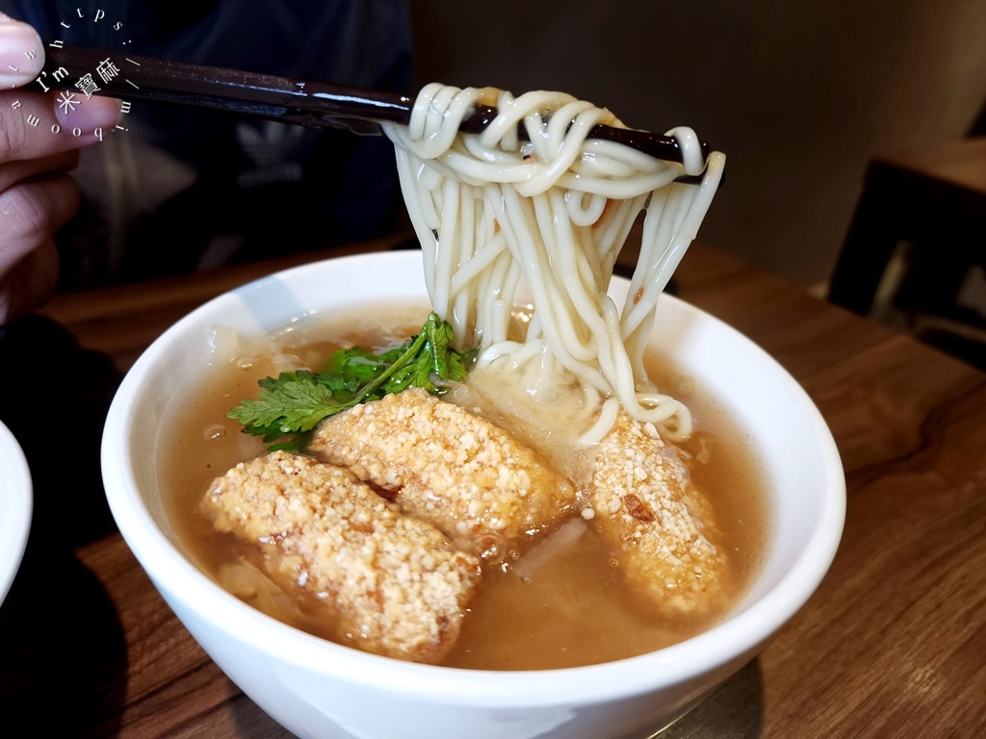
(1) Need to know how long the noodle soup is before moving on.
Solution: 153 mm
(2) how far between the fried tofu piece seen at x=350, y=551 and the wooden chopsticks seen at x=272, y=93
Solution: 112 mm
(3) How far back from the lens is the wooden chopsticks?
Solution: 226 mm
(4) please estimate depth for the fried tofu piece seen at x=350, y=551
Solution: 211 mm
